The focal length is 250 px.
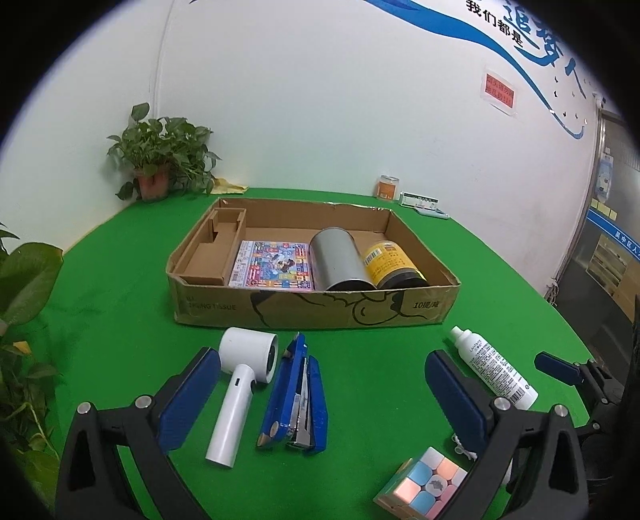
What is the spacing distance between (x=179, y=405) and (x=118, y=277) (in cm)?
46.3

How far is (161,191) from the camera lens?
758 millimetres

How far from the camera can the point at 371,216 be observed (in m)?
0.611

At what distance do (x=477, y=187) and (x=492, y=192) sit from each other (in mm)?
121

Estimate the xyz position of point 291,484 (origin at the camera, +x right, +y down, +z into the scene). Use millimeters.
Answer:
(-27, 190, 165)

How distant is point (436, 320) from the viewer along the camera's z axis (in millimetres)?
367

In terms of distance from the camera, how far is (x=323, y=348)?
0.314m

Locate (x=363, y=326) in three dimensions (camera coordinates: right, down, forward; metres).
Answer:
(0.061, 0.071, 0.346)

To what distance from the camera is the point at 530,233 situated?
1.205m

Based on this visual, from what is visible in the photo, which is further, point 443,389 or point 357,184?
point 357,184

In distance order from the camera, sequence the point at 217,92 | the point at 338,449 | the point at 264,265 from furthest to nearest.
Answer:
the point at 217,92, the point at 264,265, the point at 338,449

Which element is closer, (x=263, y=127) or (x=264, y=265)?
(x=264, y=265)

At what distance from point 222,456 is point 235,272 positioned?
0.271 metres

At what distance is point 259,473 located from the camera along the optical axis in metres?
0.169

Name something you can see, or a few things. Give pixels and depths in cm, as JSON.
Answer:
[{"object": "green table", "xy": [379, 352], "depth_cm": 31.7}]

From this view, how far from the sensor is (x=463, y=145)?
0.902 meters

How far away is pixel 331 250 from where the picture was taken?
1.197ft

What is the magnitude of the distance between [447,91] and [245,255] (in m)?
1.102
